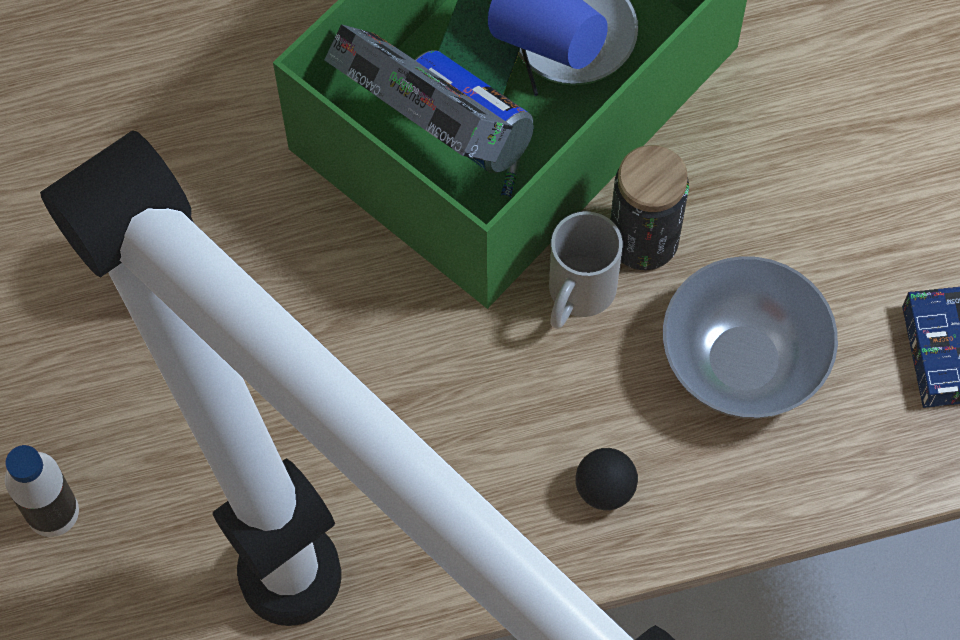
Do you know how wide the ball near x=606, y=479 is?
[A] 0.08m
[B] 0.12m
[C] 0.06m
[C] 0.06m
What's the bowl near x=750, y=337's width?
[A] 0.16m
[B] 0.32m
[A] 0.16m
I'd like to know the width of the jar near x=649, y=205.
[A] 0.07m
[B] 0.12m
[A] 0.07m
How wide does the box near x=418, y=94 measure?
[A] 0.02m
[B] 0.05m
[B] 0.05m
how far the ball near x=606, y=479 from the jar near x=649, y=205
[A] 1.14m
[B] 0.53m
[C] 0.25m
[C] 0.25m
